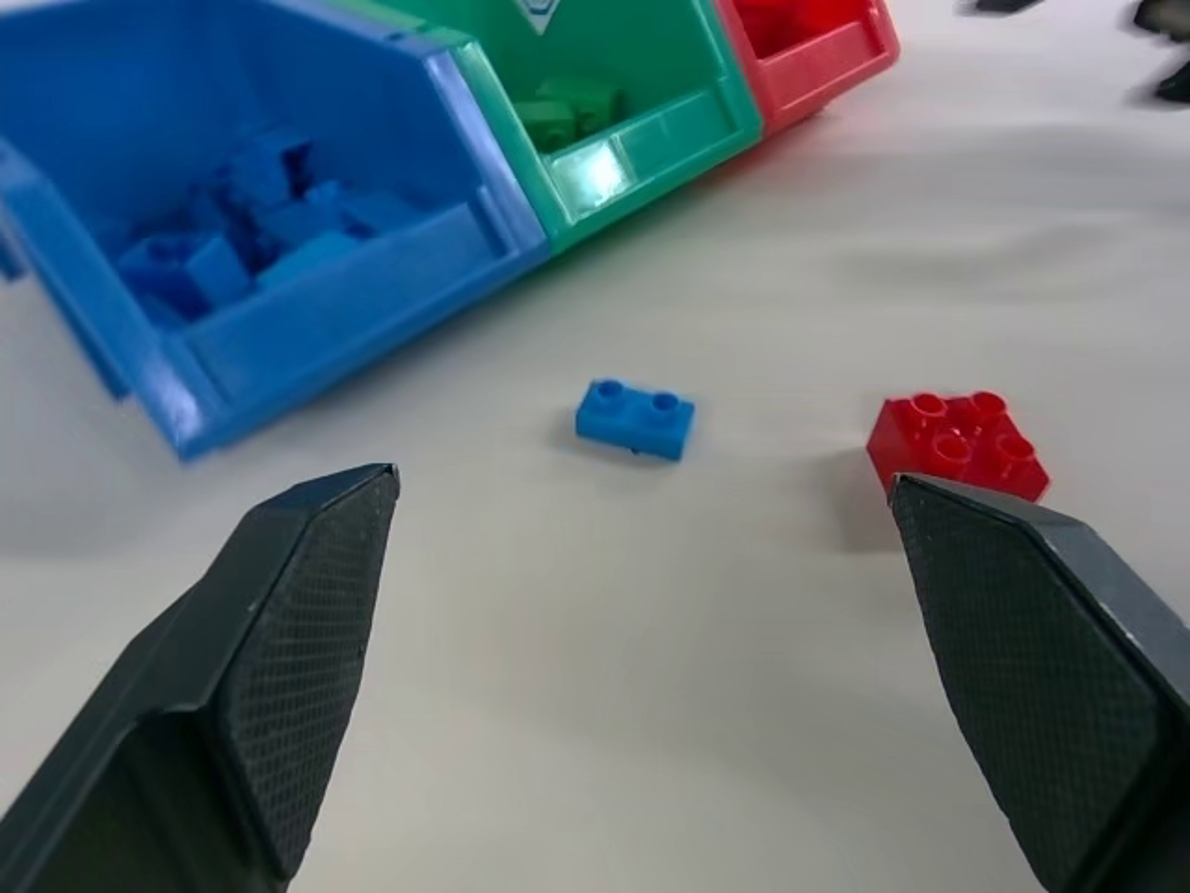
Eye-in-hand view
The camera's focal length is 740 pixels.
**If the image were flipped only top to bottom, which side of the red block near <956, 438> would the green block near <547, 119> be on, left or right? Return JSON.**
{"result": "left"}

**Which side of the red block near <956, 438>, left or right in the camera view, faces away from the small blue block near <625, 417>? Return JSON.**
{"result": "right"}

**If the robot collected items in top-down order as shown in the photo, which of the small blue block near <625, 417> or the green block near <547, 119> would be collected earlier? Return JSON.**
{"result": "the green block"}

**Scanning upward from the bottom edge of the image, which of the green block near <547, 119> or the red block near <956, 438> do you hit first? Return JSON.**
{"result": "the red block"}

**With view-space z negative in front of the camera, would the green block near <547, 119> or the red block near <956, 438> have a z of greater magnitude? Answer the green block near <547, 119> or the red block near <956, 438>. Return JSON.**
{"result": "the green block"}

